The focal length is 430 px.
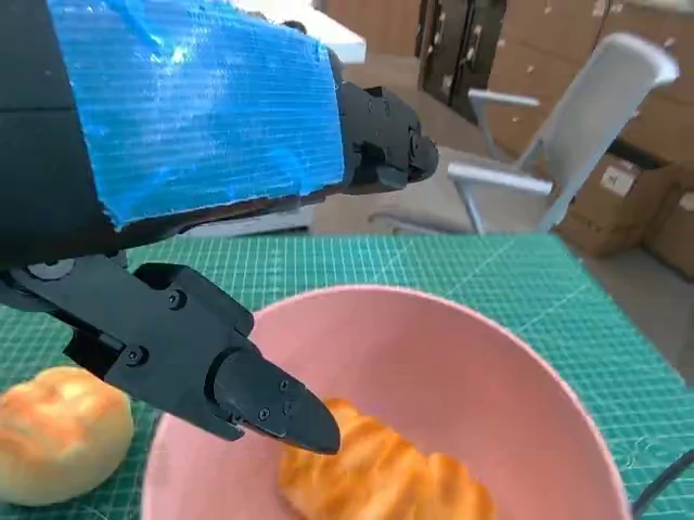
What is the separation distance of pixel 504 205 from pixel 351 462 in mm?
899

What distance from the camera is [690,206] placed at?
1539 millimetres

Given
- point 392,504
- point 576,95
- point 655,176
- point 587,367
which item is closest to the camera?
point 392,504

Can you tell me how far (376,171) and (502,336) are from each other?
0.161 metres

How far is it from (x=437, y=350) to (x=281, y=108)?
218 millimetres

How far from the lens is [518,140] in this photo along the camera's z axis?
227.5 centimetres

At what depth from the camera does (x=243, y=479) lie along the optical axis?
21.9 cm

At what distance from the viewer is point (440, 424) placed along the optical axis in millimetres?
269

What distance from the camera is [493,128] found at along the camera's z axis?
2447 millimetres

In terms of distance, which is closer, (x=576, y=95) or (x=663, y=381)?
(x=663, y=381)

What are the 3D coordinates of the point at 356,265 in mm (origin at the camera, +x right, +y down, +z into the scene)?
(11, 4, 440)

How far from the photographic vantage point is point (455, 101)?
2878 mm

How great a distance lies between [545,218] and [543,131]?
0.416 metres

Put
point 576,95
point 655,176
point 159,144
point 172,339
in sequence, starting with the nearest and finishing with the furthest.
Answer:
point 159,144
point 172,339
point 576,95
point 655,176

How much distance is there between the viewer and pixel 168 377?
8.1 cm

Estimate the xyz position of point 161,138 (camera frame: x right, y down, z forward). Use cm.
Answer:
(-2.6, -1.8, 6.0)

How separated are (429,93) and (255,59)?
340.9cm

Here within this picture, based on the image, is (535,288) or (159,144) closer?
(159,144)

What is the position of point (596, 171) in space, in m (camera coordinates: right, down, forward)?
(0.958, -0.346, 1.607)

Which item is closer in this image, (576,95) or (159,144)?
(159,144)

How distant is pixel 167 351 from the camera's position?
0.265 ft

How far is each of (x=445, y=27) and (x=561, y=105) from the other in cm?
209.6

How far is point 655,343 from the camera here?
4.382 feet
